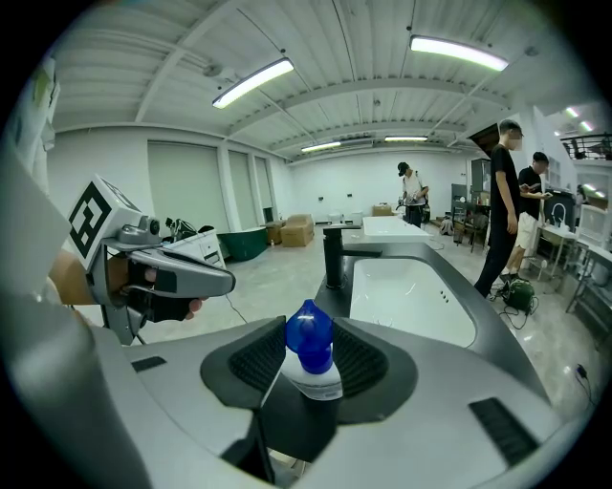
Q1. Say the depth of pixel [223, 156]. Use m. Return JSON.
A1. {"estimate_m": 2.74}

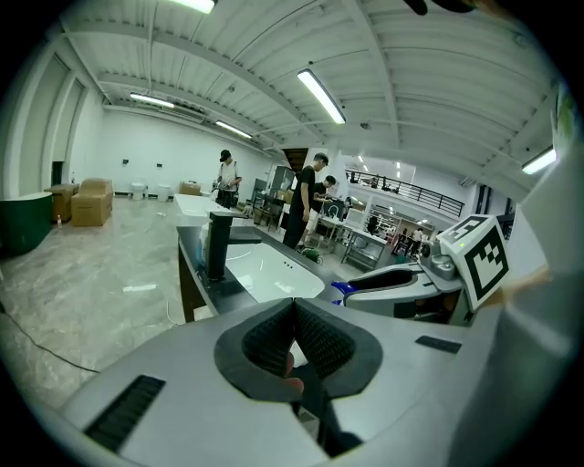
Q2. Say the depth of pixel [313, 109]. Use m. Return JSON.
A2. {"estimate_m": 2.40}

